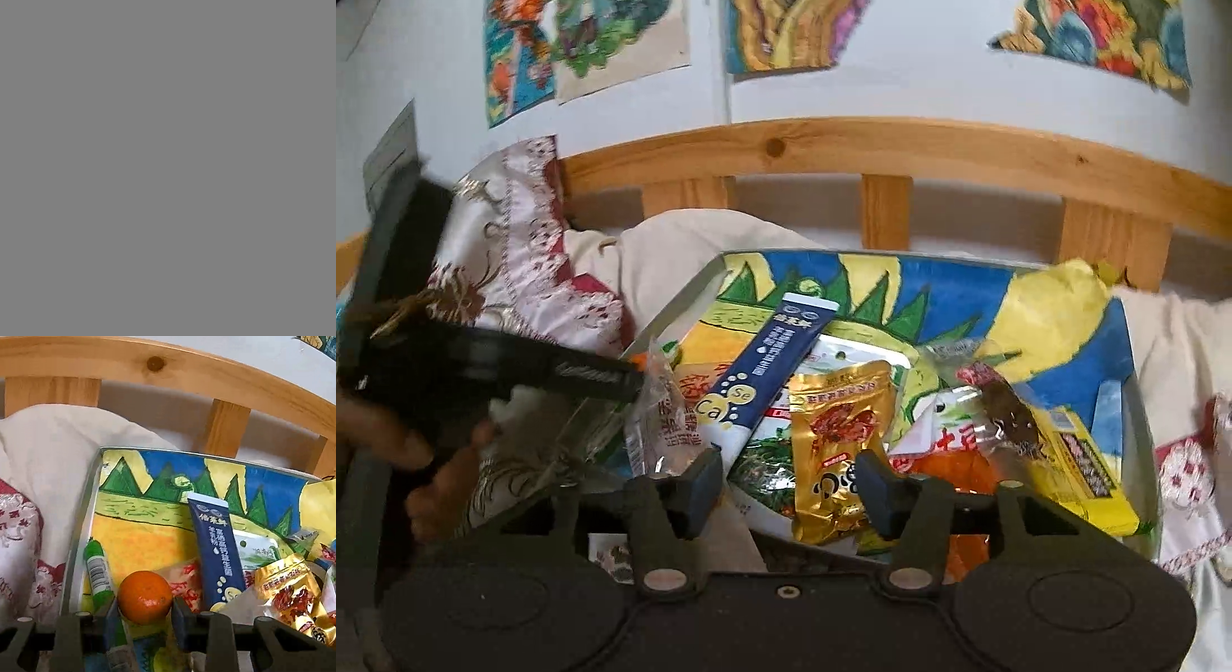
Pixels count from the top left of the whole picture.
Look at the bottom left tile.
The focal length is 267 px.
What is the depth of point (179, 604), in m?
0.12
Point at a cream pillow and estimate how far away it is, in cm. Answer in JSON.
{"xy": [28, 462], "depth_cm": 22.3}
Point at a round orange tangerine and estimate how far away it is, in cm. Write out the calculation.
Pixel: (145, 596)
Endpoints: (140, 571), (150, 624)
Apparent span = √((150 − 140)² + (624 − 571)²) = 54 px
True span ≈ 3.1 cm
Distance = focal length × true span ÷ apparent span = 267 × 3.1 ÷ 54 = 15.3 cm
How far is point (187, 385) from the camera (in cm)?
26.8
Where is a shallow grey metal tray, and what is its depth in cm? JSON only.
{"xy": [81, 519], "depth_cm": 22.6}
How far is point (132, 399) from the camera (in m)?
0.29
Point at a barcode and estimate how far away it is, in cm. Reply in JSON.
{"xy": [97, 573], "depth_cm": 19.5}
